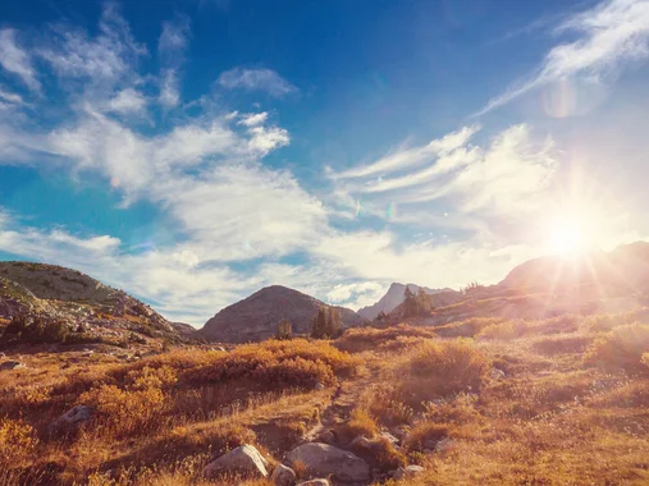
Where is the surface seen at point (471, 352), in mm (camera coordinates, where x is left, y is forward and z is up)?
(-7216, 17624, -5418)

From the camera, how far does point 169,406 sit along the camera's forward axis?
12.0m

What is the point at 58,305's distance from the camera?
218ft

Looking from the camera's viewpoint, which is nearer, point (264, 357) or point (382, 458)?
point (382, 458)

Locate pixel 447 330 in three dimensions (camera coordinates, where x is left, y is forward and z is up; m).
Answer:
(-13.63, 39.82, -9.84)

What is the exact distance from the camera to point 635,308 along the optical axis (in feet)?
94.5

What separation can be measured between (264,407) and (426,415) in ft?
18.0

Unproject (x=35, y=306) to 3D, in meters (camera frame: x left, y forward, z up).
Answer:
(45.44, 53.95, -10.03)

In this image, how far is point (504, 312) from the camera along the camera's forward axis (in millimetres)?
52613

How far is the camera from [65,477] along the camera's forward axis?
7493 mm

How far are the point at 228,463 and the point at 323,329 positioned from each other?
5505cm

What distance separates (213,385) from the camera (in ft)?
49.9

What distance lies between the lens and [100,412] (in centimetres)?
1089

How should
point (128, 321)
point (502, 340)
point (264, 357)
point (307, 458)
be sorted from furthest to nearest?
point (128, 321)
point (502, 340)
point (264, 357)
point (307, 458)

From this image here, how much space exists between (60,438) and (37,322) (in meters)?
39.2

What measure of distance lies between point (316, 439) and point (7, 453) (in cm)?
766

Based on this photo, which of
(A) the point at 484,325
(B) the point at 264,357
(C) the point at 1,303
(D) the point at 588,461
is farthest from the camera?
(C) the point at 1,303

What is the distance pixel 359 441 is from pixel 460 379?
783cm

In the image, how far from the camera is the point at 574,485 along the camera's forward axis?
6.24 meters

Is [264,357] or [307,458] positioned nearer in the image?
[307,458]

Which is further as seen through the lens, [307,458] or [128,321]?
[128,321]

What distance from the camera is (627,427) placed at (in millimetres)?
9166

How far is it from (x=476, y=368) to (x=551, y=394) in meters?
3.84
